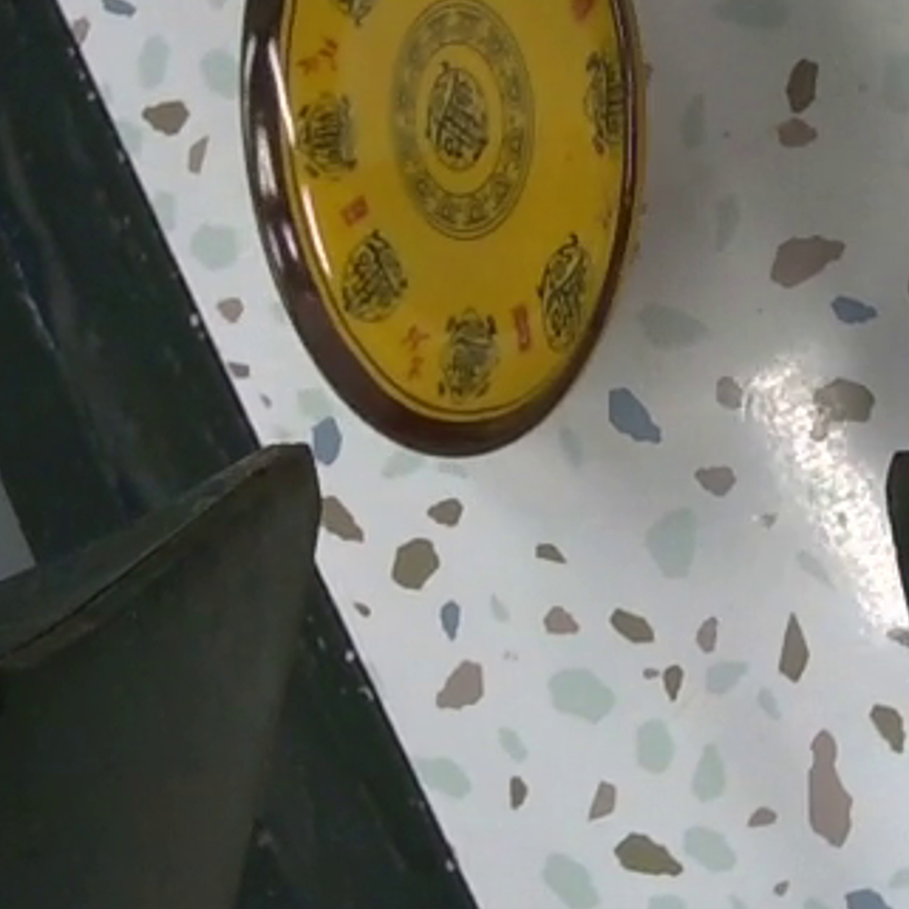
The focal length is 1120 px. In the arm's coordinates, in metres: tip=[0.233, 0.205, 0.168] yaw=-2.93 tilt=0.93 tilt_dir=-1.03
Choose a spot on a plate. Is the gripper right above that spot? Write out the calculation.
Plate: at (446, 106)
Going straight down, the gripper lands at: (842, 398)
Gap right in the image ≈ -0.077 m
Gap up in the image ≈ 0.071 m
Image right, in the arm's axes = (cos(yaw), sin(yaw)) = (cos(-2.93), sin(-2.93)) = (-0.978, -0.210)
Image up, in the arm's axes = (-sin(yaw), cos(yaw)) = (0.210, -0.978)
Move = gap right × image right + gap up × image up = -0.077 × (-0.978, -0.210) + 0.071 × (0.210, -0.978) = (0.090, -0.053) m
Target = tip + move = (0.233, 0.205) + (0.090, -0.053) = (0.323, 0.152) m
Distance to move = √(0.090² + (-0.053)²) = 0.104 m
Lined up (within 0.02 m)? 0.104 ≥ 0.02, so no
